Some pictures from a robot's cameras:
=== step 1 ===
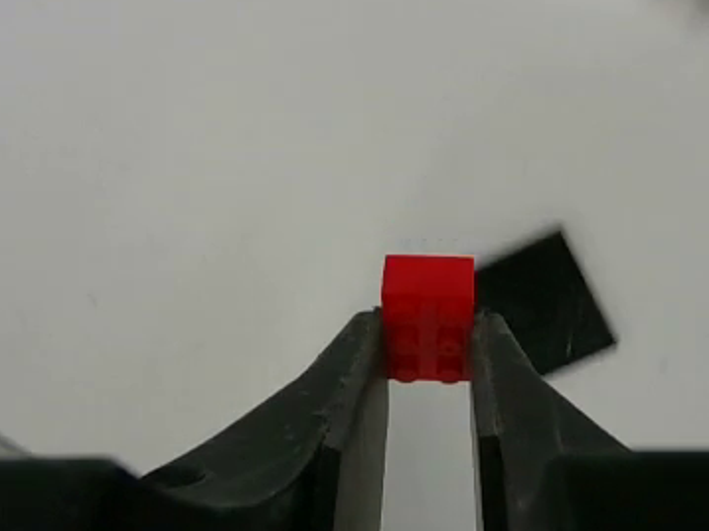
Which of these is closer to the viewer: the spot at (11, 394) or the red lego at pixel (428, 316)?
red lego at pixel (428, 316)
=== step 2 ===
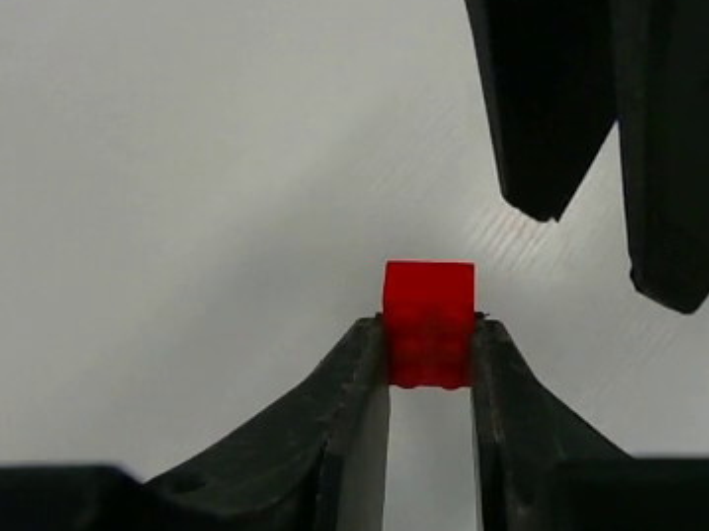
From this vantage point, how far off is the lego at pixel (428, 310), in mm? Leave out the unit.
133
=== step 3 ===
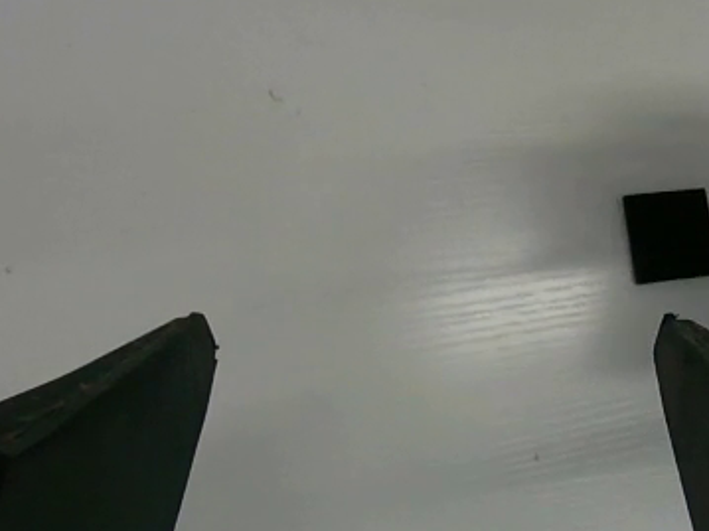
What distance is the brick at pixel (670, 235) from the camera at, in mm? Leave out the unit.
394
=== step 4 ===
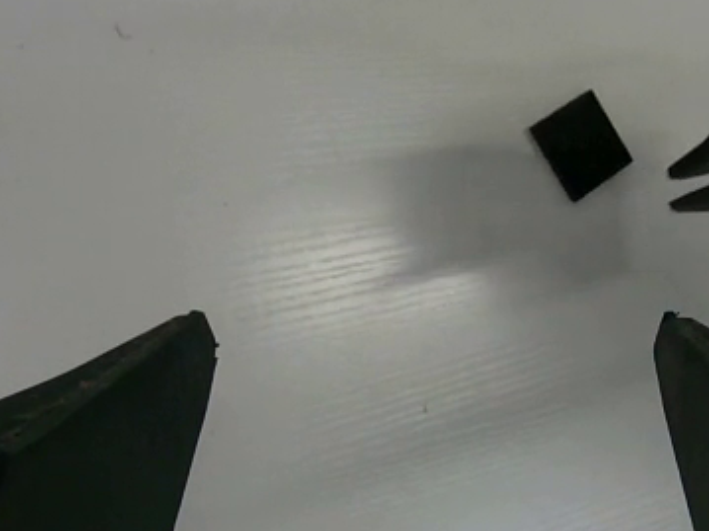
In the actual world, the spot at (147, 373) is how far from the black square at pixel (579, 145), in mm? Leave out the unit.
337
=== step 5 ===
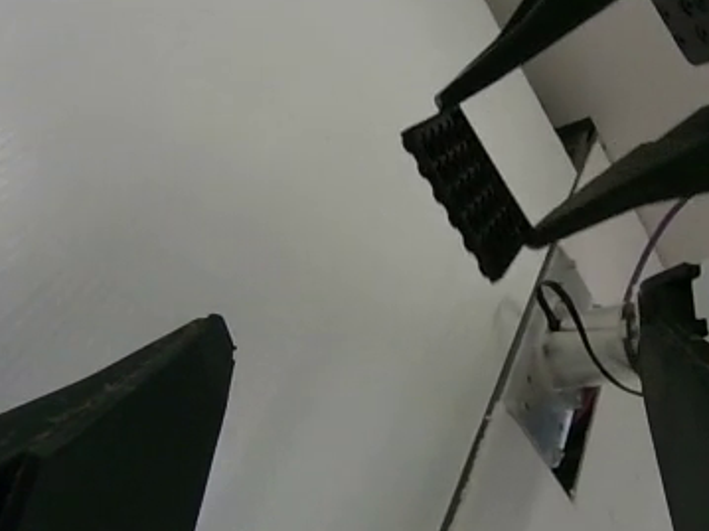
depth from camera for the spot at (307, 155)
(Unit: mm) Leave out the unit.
501
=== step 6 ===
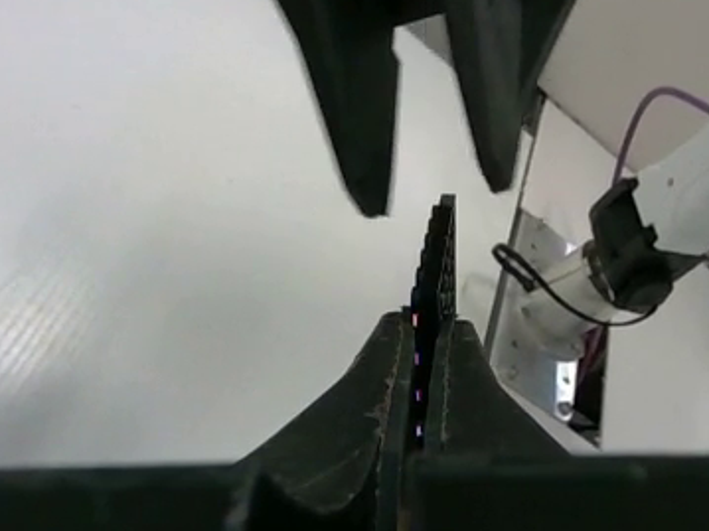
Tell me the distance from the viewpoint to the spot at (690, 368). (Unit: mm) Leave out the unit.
784
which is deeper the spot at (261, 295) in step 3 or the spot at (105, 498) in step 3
spot at (261, 295) in step 3
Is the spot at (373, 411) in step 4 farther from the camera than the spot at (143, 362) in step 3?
Yes
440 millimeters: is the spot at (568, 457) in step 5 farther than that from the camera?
Yes
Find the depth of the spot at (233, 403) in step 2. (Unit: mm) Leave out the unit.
400
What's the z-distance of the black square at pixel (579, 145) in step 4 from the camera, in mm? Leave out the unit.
414
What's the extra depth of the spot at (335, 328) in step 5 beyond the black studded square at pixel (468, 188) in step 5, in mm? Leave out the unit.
266
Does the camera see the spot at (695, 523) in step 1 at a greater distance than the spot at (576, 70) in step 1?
No
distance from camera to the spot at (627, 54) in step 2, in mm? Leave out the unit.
103
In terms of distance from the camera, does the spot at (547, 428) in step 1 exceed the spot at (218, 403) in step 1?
No
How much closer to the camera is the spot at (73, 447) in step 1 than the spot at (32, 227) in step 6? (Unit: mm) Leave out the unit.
140
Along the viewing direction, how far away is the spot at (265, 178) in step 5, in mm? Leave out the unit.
470
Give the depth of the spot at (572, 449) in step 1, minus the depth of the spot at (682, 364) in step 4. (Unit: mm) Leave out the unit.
-46
